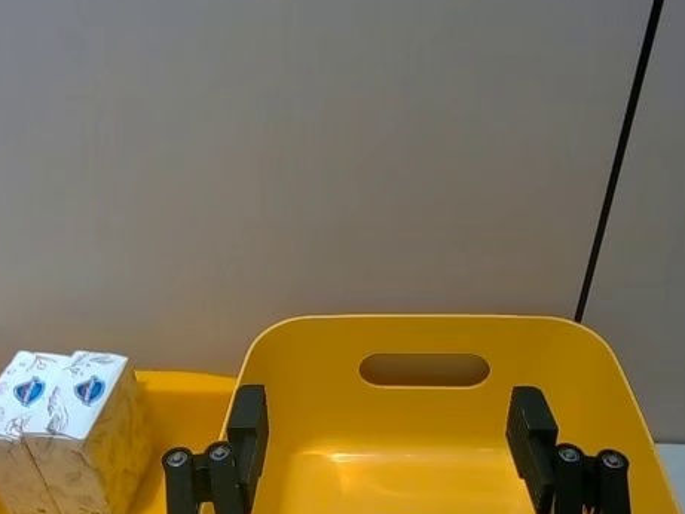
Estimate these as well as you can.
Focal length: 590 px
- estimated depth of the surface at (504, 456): 38.7 centimetres
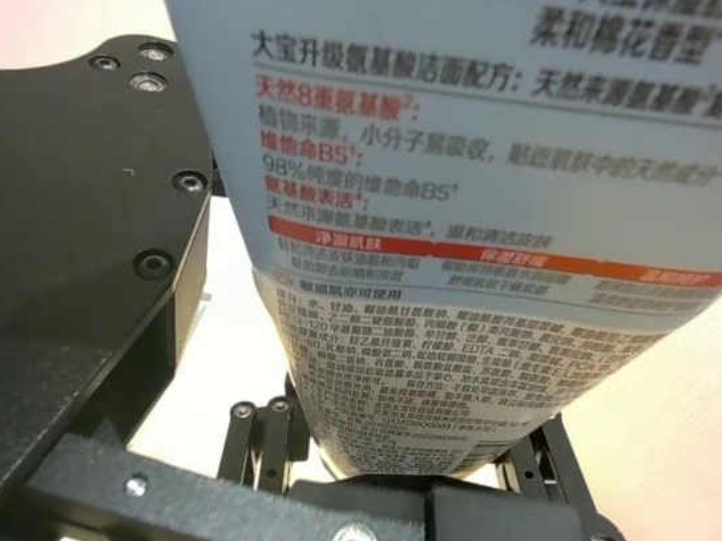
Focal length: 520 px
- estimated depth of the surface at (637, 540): 31.9 centimetres
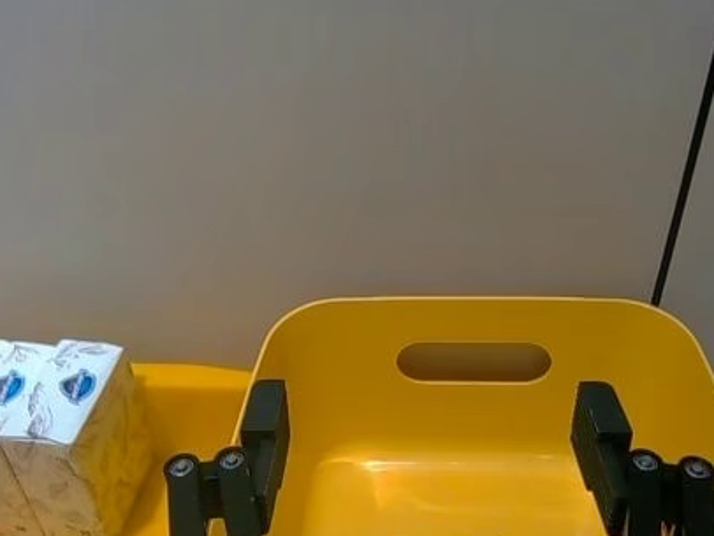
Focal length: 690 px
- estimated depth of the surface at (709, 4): 24.0 centimetres
